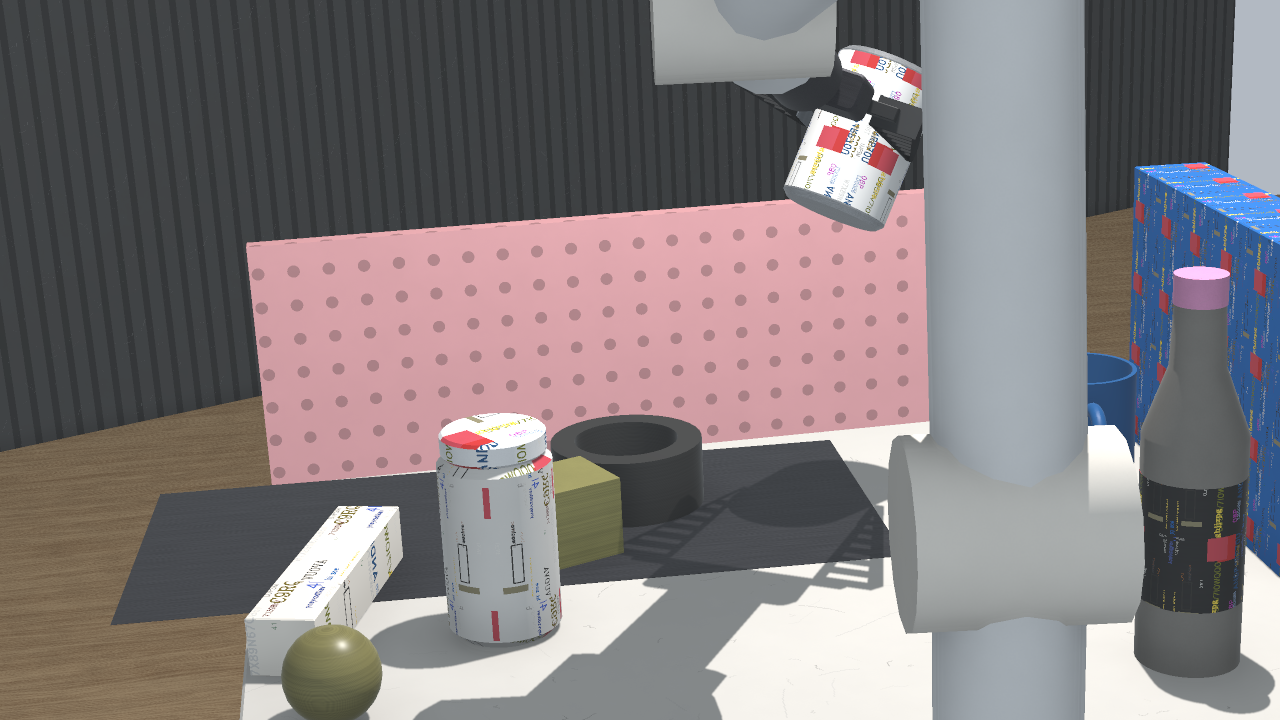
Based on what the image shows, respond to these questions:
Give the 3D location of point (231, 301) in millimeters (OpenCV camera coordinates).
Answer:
(-978, -140, 4508)

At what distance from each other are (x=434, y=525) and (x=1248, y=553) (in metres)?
0.563

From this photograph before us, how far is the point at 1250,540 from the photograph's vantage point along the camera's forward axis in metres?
1.247

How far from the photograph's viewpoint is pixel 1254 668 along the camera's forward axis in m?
1.085

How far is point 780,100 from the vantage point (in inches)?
44.74

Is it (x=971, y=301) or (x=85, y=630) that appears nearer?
(x=971, y=301)

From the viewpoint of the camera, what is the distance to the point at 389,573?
1.272 meters

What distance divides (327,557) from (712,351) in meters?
0.705

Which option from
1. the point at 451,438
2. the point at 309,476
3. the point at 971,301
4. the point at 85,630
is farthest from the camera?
the point at 85,630

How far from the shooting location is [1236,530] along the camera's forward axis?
3.468 ft

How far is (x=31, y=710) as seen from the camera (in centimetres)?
301.5

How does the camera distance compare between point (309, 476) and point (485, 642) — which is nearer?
point (485, 642)

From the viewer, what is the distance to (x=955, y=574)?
78.7 cm

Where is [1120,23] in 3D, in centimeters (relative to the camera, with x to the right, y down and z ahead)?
(151.9, -106.4, 595.3)

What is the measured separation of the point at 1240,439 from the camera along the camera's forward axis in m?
1.044

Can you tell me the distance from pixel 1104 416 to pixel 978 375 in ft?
1.713

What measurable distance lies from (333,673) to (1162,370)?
677 millimetres
